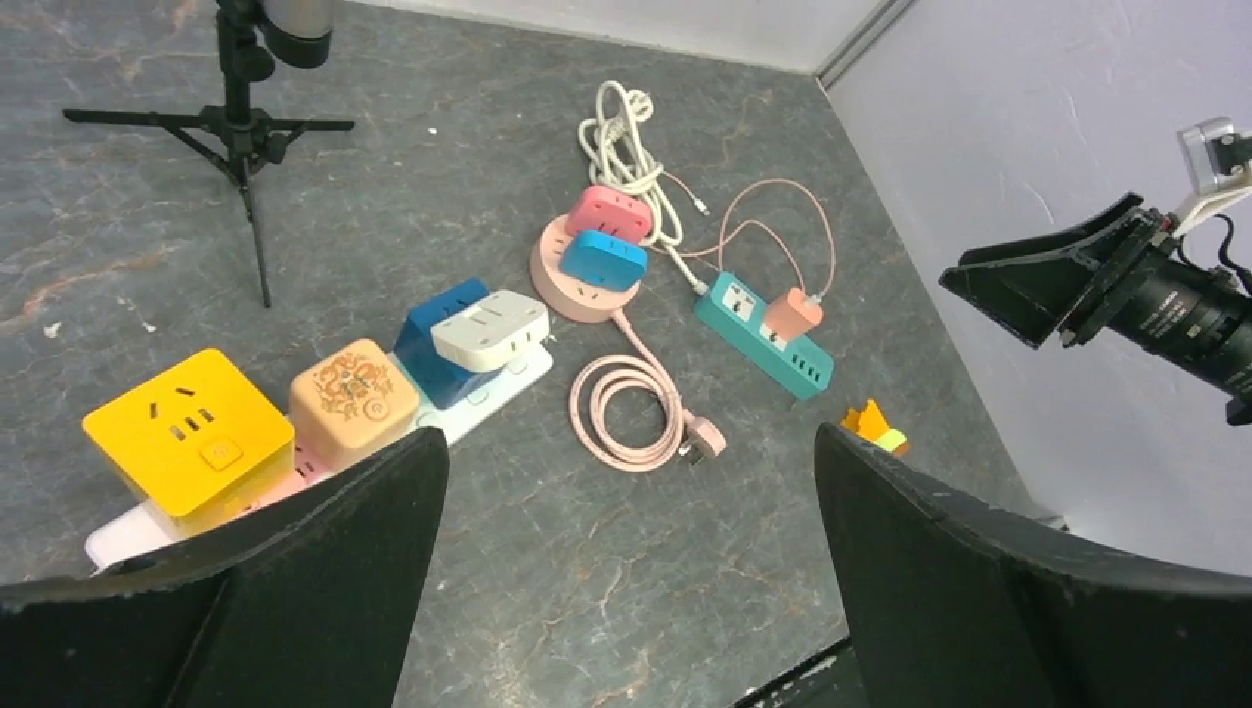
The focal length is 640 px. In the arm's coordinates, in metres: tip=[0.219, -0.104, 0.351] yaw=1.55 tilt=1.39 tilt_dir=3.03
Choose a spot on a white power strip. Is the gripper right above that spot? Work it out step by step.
White power strip: pixel (132, 534)
Going straight down, the gripper lands at: (394, 603)
Error right in the picture ≈ -0.147 m
Error up in the picture ≈ 0.024 m
Picture right, in the arm's axes = (cos(yaw), sin(yaw)) = (cos(1.55), sin(1.55)) = (0.021, 1.000)
Picture up, in the arm's axes = (-sin(yaw), cos(yaw)) = (-1.000, 0.021)
Move = error right × picture right + error up × picture up = -0.147 × (0.021, 1.000) + 0.024 × (-1.000, 0.021) = (-0.027, -0.146) m
Goal = tip + move = (0.219, -0.104) + (-0.027, -0.146) = (0.192, -0.250) m
Distance to move = √((-0.027)² + (-0.146)²) = 0.148 m
Lined up (within 0.02 m)? 0.148 ≥ 0.02, so no
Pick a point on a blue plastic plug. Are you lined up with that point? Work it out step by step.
Blue plastic plug: pixel (606, 261)
Going straight down, the gripper lands at: (394, 603)
Error right in the picture ≈ 0.115 m
Error up in the picture ≈ 0.263 m
Picture right, in the arm's axes = (cos(yaw), sin(yaw)) = (cos(1.55), sin(1.55)) = (0.021, 1.000)
Picture up, in the arm's axes = (-sin(yaw), cos(yaw)) = (-1.000, 0.021)
Move = error right × picture right + error up × picture up = 0.115 × (0.021, 1.000) + 0.263 × (-1.000, 0.021) = (-0.261, 0.121) m
Goal = tip + move = (0.219, -0.104) + (-0.261, 0.121) = (-0.042, 0.017) m
Distance to move = √((-0.261)² + 0.121²) = 0.288 m
Lined up (within 0.02 m)? 0.288 ≥ 0.02, so no
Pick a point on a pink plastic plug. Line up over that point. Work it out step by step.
Pink plastic plug: pixel (610, 213)
Going straight down, the gripper lands at: (394, 603)
Error right in the picture ≈ 0.115 m
Error up in the picture ≈ 0.310 m
Picture right, in the arm's axes = (cos(yaw), sin(yaw)) = (cos(1.55), sin(1.55)) = (0.021, 1.000)
Picture up, in the arm's axes = (-sin(yaw), cos(yaw)) = (-1.000, 0.021)
Move = error right × picture right + error up × picture up = 0.115 × (0.021, 1.000) + 0.310 × (-1.000, 0.021) = (-0.308, 0.122) m
Goal = tip + move = (0.219, -0.104) + (-0.308, 0.122) = (-0.089, 0.018) m
Distance to move = √((-0.308)² + 0.122²) = 0.331 m
Lined up before moving (within 0.02 m)? 0.331 ≥ 0.02, so no
